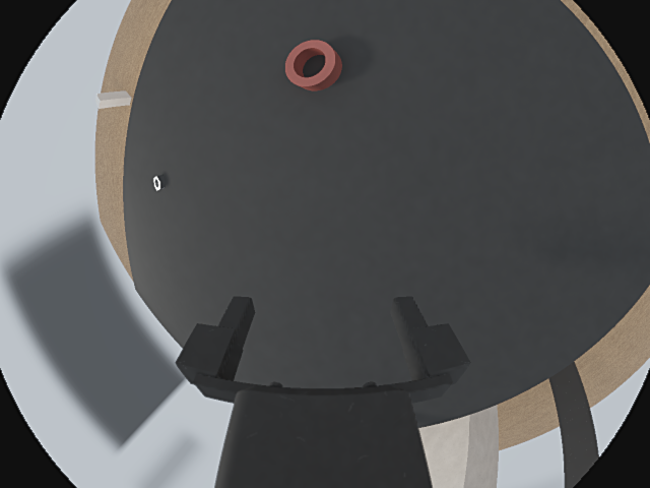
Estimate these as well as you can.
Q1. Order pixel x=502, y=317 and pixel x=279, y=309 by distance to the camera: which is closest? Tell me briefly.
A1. Pixel x=502, y=317.

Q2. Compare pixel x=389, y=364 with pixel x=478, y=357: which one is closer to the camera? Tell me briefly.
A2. Looks like pixel x=478, y=357.

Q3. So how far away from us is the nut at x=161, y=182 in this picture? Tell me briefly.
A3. 0.305 m from the camera.

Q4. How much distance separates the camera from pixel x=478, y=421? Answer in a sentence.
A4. I'd estimate 0.530 m.

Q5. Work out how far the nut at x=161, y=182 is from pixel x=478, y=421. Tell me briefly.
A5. Best guess: 1.312 m.

